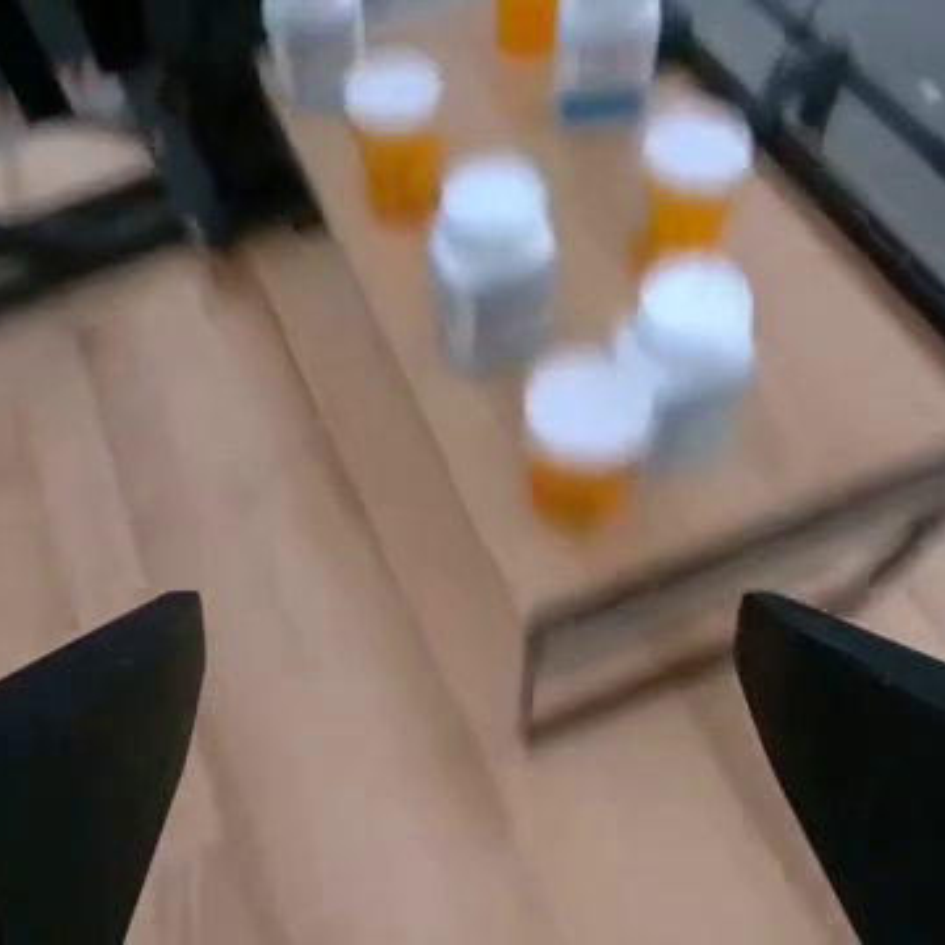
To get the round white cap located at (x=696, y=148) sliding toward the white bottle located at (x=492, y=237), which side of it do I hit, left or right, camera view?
Right.

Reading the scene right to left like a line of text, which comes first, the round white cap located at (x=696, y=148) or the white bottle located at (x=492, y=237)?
The round white cap.

